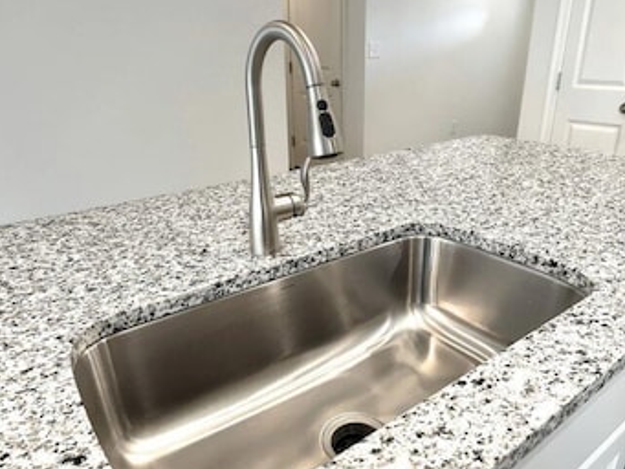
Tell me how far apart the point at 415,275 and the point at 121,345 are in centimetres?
57

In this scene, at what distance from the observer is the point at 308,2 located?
426 centimetres

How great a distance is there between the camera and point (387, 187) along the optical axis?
116 cm

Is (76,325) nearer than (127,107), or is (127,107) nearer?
(76,325)

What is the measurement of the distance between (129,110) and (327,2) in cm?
236

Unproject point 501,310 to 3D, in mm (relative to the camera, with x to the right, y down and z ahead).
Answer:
(351, 140, 866)

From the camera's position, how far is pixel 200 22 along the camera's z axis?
8.06ft

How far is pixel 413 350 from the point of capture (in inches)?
37.0

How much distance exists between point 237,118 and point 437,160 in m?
1.58

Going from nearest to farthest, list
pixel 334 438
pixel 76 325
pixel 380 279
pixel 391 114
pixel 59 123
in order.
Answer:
1. pixel 76 325
2. pixel 334 438
3. pixel 380 279
4. pixel 59 123
5. pixel 391 114

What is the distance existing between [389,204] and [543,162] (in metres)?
0.61

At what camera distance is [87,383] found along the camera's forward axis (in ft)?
2.07

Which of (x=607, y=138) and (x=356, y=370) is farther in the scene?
(x=607, y=138)

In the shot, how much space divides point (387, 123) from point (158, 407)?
12.0ft

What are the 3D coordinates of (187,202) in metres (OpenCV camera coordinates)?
(-0.28, -0.07, 1.10)

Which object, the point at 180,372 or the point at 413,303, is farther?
the point at 413,303

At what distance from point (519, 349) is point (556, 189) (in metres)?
0.69

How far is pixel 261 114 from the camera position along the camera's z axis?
74 cm

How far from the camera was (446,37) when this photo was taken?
13.9 ft

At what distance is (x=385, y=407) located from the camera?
82cm

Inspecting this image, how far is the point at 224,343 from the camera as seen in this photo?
0.78m

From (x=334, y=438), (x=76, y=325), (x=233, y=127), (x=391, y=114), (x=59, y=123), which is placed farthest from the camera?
(x=391, y=114)

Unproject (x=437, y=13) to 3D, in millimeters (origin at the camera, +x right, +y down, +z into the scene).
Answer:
(1081, -1892, 4067)
